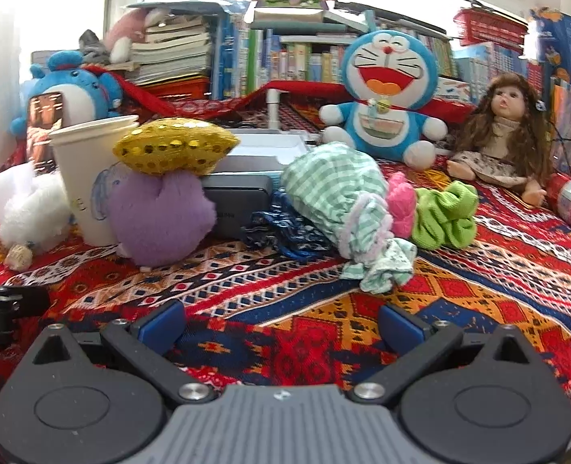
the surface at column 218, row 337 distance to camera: 13.9 cm
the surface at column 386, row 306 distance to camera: 12.1 cm
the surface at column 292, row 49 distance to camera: 58.0 cm
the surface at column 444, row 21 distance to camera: 62.6 cm
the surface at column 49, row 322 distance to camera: 13.0 cm
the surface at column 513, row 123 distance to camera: 38.3 cm
